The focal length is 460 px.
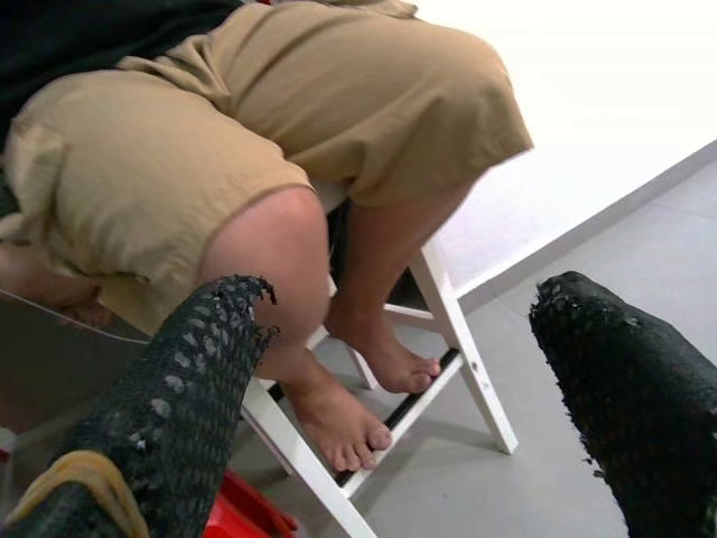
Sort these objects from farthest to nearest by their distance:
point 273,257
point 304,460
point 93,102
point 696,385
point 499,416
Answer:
point 499,416
point 304,460
point 93,102
point 273,257
point 696,385

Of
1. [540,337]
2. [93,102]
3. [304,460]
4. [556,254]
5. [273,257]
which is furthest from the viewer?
[556,254]

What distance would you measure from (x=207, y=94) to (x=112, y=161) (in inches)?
7.84

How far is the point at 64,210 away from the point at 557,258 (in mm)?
1222

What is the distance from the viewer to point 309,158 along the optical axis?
0.474 metres

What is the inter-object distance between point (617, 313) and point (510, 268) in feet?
4.023

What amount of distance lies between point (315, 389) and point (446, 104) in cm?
45.5

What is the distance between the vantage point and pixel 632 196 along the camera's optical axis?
1.290 m

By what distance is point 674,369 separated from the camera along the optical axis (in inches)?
2.53

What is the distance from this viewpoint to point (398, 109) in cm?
41.6

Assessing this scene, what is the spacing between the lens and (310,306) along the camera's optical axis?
0.353m

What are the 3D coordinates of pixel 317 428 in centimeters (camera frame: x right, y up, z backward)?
(-5.3, -25.7, -70.3)

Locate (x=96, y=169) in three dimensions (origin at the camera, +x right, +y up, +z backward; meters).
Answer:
(-0.189, 0.068, -0.340)

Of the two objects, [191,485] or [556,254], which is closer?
[191,485]

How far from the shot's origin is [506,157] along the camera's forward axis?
43.0cm

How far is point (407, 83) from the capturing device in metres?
0.414

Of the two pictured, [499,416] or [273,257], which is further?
[499,416]

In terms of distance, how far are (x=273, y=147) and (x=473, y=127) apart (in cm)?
18.2

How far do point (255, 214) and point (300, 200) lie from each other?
0.038 metres

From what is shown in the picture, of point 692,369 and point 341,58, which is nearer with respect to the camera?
point 692,369

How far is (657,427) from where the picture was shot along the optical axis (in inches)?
2.52

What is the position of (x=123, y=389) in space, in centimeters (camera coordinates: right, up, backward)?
(-3.1, -1.7, -6.2)

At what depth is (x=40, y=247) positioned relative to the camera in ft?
1.359
